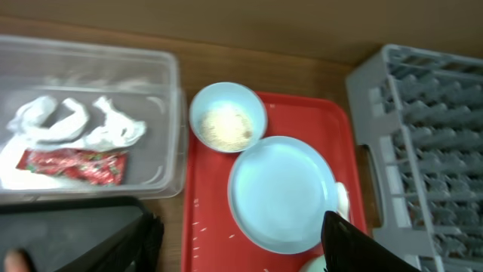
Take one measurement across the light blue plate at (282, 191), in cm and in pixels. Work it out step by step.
Actual span: about 18.4 cm
Opposite edges: (256, 243), (306, 144)
Apparent span = sqrt((306 - 256)^2 + (243 - 144)^2) = 111 px
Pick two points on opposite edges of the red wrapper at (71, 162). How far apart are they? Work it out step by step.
Actual span: about 4.0 cm
Opposite edges: (71, 178), (72, 149)
Apparent span = sqrt((72 - 71)^2 + (178 - 149)^2) = 29 px
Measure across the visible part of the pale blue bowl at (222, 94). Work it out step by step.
Actual span: about 12.3 cm
Opposite edges: (189, 117), (266, 117)
Apparent span = 266 - 189 = 77 px
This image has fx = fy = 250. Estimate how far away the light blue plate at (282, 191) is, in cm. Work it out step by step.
Depth = focal length * actual span / apparent span = 250 * 18.4 / 111 = 41.4 cm
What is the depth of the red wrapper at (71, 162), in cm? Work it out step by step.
Depth = focal length * actual span / apparent span = 250 * 4.0 / 29 = 34.5 cm
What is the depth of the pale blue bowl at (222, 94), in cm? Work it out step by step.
Depth = focal length * actual span / apparent span = 250 * 12.3 / 77 = 39.9 cm
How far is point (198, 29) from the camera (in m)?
0.448
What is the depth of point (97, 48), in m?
0.318
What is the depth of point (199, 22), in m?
0.430
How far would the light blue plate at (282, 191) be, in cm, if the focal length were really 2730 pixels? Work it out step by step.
Depth = focal length * actual span / apparent span = 2730 * 18.4 / 111 = 452.5 cm
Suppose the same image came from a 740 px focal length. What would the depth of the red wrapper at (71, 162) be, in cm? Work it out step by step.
Depth = focal length * actual span / apparent span = 740 * 4.0 / 29 = 102.1 cm
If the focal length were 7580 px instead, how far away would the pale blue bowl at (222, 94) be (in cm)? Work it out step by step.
Depth = focal length * actual span / apparent span = 7580 * 12.3 / 77 = 1210.8 cm
